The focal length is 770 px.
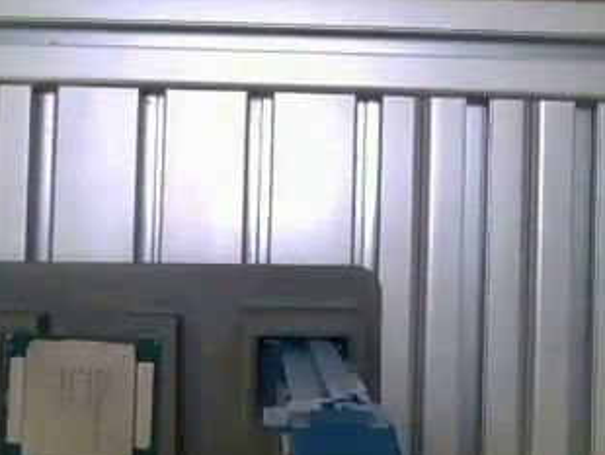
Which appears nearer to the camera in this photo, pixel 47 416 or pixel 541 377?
pixel 47 416

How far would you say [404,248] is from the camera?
28.0 centimetres

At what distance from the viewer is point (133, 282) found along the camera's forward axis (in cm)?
27.1

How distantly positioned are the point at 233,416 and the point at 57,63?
0.14 meters

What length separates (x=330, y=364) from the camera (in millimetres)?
198

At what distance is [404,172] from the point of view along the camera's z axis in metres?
0.28

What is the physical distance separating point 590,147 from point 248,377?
15.1 cm

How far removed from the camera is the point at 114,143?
279 mm

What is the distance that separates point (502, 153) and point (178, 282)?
0.414ft

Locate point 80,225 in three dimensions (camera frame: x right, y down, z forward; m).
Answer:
(-0.080, -0.001, 0.278)

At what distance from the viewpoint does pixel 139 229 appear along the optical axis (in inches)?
10.98

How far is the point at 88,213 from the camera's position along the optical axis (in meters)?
0.28

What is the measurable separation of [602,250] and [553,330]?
1.35 inches

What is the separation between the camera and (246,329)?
0.24m

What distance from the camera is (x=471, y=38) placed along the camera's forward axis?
0.28 metres

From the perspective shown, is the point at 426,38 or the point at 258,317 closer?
the point at 258,317

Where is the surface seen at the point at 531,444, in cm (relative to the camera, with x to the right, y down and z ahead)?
(8.3, 7.8, 28.0)

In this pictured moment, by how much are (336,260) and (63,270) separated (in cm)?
9.7

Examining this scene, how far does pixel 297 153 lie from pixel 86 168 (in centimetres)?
7.7

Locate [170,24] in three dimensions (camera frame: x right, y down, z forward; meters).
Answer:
(-0.048, -0.074, 0.279)

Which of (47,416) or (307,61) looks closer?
(47,416)
